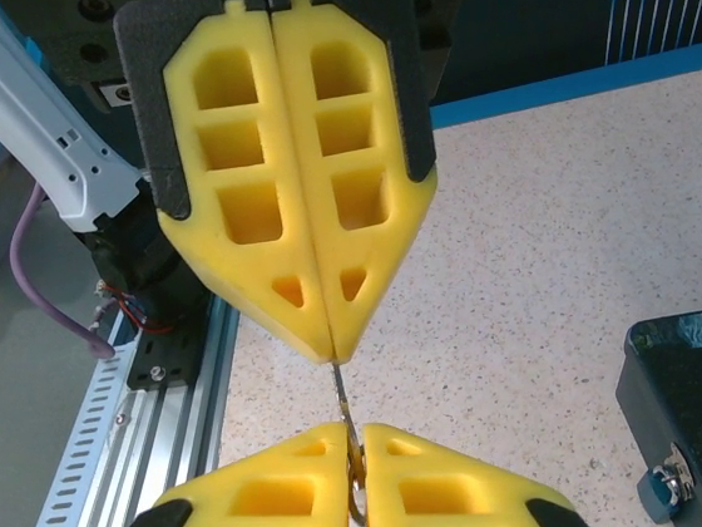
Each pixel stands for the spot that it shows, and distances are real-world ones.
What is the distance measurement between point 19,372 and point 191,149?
1.853 feet

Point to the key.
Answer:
(341, 394)

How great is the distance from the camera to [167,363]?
0.466 meters

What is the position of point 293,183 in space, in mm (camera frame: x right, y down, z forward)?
(-10, -14, 86)

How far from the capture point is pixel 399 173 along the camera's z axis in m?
0.090

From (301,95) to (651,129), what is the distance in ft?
1.957

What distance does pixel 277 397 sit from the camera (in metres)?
0.424

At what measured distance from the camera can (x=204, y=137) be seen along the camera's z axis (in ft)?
0.279

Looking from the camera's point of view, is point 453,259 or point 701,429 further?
point 453,259

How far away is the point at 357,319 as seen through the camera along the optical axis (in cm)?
9.0

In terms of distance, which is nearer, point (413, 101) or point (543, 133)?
point (413, 101)

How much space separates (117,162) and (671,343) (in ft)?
1.390

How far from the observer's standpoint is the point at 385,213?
3.72 inches

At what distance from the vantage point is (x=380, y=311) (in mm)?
463

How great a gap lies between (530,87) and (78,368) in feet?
2.195

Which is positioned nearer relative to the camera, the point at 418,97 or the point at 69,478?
the point at 418,97

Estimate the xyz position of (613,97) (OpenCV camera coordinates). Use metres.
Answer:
(0.330, -0.209, 0.615)

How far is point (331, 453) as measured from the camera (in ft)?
0.255
